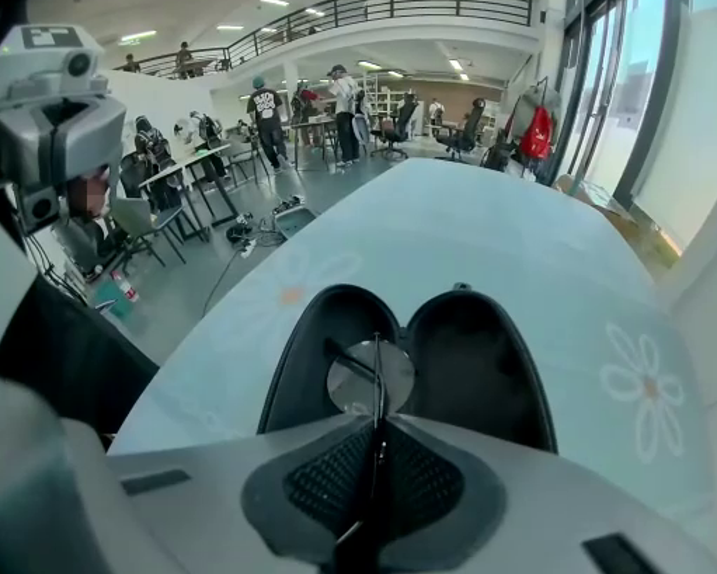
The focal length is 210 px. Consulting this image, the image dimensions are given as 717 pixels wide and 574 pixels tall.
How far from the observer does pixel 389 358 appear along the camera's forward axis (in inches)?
4.98

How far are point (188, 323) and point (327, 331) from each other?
1575mm

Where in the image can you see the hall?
(261, 111)

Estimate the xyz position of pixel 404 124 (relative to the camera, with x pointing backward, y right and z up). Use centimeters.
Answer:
(-300.8, 68.5, 270.2)

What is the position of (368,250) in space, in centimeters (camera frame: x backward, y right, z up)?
(-24.1, 1.1, 4.2)

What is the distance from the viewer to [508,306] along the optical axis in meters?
0.166

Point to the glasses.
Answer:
(371, 378)

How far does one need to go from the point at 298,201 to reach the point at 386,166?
5.821 ft

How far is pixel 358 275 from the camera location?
0.689 feet

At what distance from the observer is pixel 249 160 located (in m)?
3.267

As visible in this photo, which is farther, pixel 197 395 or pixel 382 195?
pixel 382 195

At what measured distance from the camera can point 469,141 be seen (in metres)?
2.619

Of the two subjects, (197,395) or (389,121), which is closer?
(197,395)

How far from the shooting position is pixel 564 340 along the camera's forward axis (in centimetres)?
13.2

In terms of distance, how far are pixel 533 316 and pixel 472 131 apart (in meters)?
3.644

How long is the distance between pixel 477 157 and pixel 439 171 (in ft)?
12.725

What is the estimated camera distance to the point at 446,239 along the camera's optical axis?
0.249 meters

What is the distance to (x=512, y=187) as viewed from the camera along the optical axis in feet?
1.350

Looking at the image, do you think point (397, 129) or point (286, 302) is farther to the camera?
point (397, 129)
